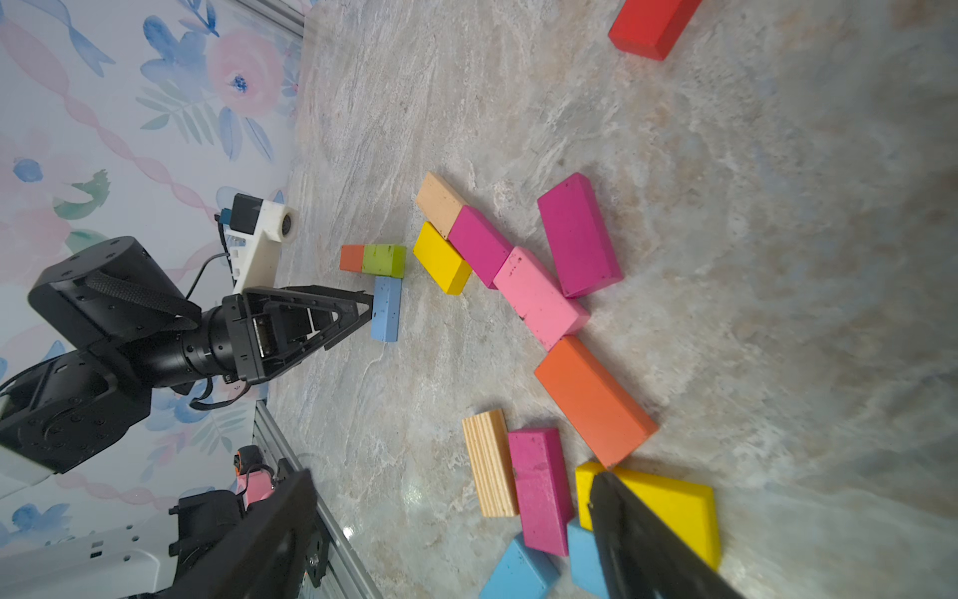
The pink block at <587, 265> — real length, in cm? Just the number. 6.3
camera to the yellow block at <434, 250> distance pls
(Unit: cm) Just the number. 28.2
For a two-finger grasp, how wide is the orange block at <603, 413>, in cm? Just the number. 3.2
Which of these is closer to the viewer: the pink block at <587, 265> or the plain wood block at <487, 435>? pink block
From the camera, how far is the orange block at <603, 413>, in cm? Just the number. 17.0
